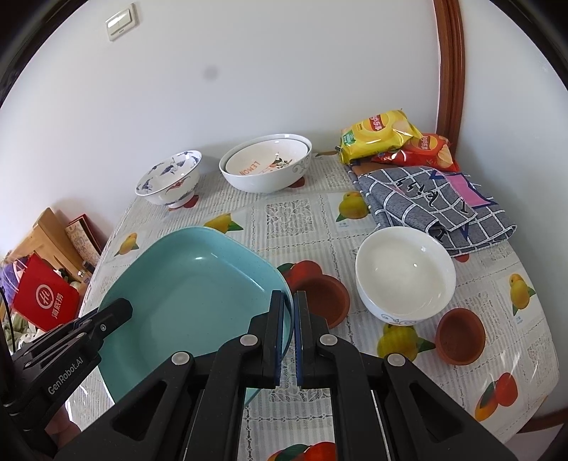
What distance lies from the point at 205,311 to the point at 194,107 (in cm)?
51.3

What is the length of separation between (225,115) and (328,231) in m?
0.39

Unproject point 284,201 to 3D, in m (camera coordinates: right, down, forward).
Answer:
(-0.007, -0.075, 0.405)

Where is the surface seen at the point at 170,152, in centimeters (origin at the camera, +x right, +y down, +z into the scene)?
(-32.4, -24.8, 50.5)

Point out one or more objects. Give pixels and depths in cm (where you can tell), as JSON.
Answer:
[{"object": "brown saucer", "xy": [319, 298], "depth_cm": 25.5}, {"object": "checked cloth", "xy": [433, 209]}, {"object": "plain white bowl", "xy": [406, 277], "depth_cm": 25.2}]

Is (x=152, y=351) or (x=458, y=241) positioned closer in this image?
(x=152, y=351)

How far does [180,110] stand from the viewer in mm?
430

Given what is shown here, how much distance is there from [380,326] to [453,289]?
0.10 meters

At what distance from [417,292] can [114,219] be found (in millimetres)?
922

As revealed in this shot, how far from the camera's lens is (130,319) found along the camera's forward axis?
137 millimetres

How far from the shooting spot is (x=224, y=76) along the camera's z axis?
38.9cm

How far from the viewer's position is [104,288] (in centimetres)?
33.4

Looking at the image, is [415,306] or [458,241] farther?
[458,241]

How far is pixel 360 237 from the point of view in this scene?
0.33 meters

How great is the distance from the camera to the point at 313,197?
15.81 inches

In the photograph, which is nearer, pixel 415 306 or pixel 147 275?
pixel 147 275

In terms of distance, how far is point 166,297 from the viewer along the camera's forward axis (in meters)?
0.15

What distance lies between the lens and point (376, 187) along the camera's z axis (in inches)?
12.68
